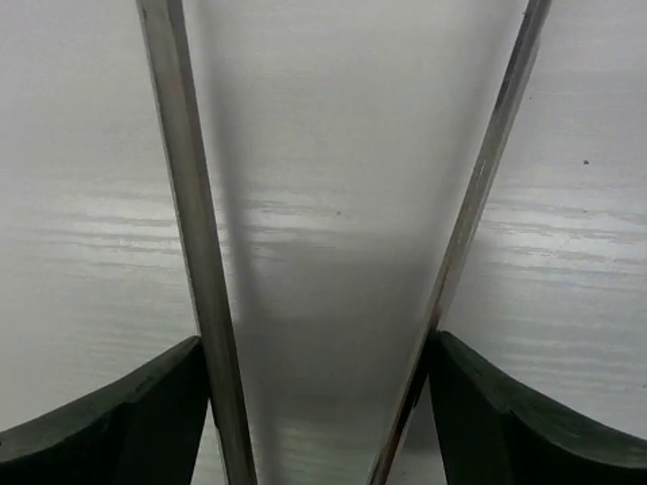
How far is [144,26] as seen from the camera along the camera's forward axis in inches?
5.94

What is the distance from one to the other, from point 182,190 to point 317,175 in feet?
0.126

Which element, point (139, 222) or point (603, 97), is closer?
point (603, 97)

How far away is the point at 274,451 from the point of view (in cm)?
15.5

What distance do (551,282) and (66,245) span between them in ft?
0.461

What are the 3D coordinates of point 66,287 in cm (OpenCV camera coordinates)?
(-7.8, 1.4, 16.3)

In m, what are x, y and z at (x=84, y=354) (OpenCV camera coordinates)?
(-0.074, 0.035, 0.164)

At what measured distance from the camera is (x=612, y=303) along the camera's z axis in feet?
0.453

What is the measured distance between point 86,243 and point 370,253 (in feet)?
0.278

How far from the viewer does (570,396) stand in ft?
0.463

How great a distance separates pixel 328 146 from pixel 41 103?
0.283ft

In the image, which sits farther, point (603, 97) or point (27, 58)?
point (27, 58)

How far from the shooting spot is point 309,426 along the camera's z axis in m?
0.153

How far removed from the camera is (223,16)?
0.150 metres

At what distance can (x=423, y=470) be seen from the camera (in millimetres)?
149

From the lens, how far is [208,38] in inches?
5.94

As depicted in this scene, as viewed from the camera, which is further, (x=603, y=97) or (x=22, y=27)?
(x=22, y=27)

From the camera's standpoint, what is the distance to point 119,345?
0.161 metres

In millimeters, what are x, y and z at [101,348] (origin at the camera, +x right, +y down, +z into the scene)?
(-68, 32, 162)

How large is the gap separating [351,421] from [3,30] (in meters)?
0.152

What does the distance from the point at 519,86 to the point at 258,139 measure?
0.233 feet
